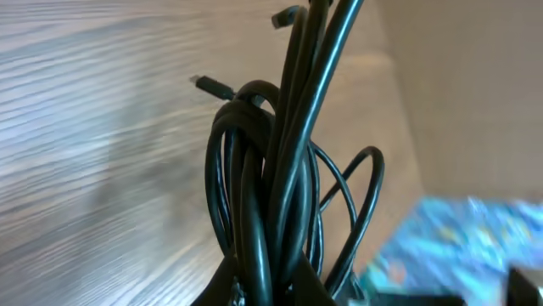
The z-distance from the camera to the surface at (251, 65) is 0.434 m.
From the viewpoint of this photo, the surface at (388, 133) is 0.680 m away.
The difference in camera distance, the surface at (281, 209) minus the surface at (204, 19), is -0.320 m.
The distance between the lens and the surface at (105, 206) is 0.300 m.
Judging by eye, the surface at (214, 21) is 0.398 m from the camera.
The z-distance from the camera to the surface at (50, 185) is 0.271 m.
